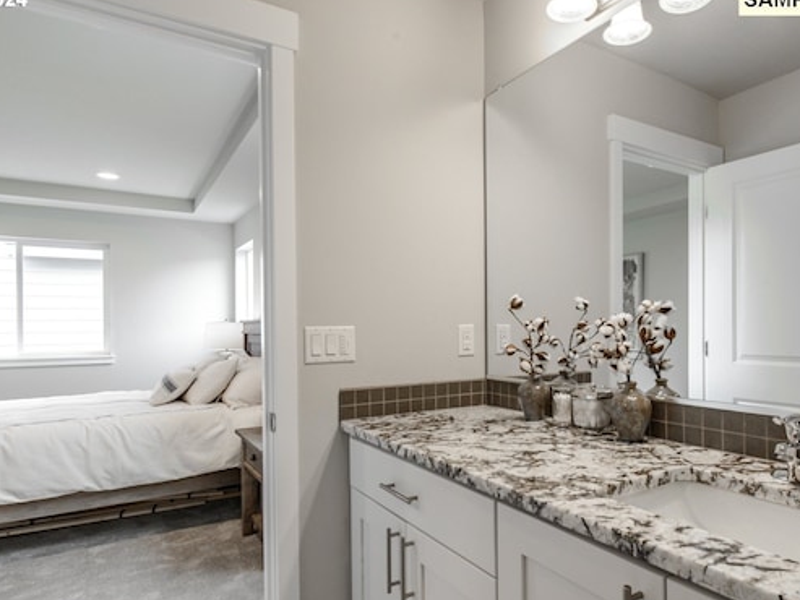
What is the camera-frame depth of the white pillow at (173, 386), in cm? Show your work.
Opposite edges: (187, 366), (158, 405)
True span across the line of sight ≈ 32.2 cm
Span in the image = sqrt((187 - 158)^2 + (405 - 366)^2) = 49 px
Focal length ≈ 530 px
Depth = focal length * true span / span in the image = 530 * 32.2 / 49 = 348.3 cm
